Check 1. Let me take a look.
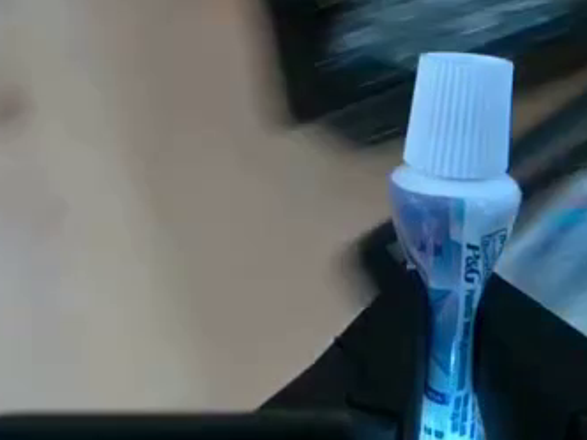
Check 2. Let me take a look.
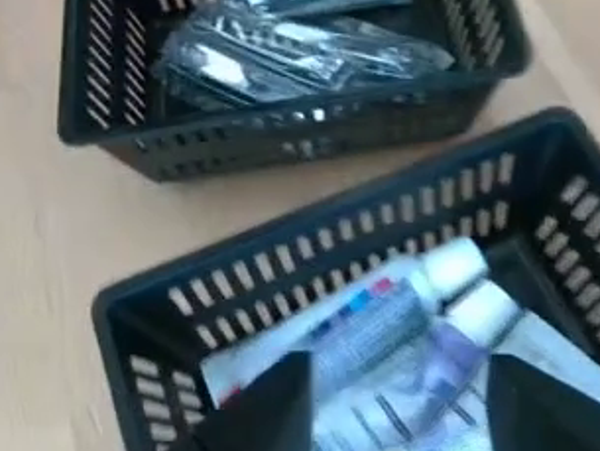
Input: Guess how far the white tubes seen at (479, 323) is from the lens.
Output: 19.7 centimeters.
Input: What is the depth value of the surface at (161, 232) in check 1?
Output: 29.0 centimeters.
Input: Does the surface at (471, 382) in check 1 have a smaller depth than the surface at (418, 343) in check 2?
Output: Yep.
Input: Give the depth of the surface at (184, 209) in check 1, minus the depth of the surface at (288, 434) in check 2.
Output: 21.2 centimeters.
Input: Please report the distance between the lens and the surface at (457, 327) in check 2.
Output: 19.7 centimeters.
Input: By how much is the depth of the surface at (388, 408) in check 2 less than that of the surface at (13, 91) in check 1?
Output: 18.7 centimeters.
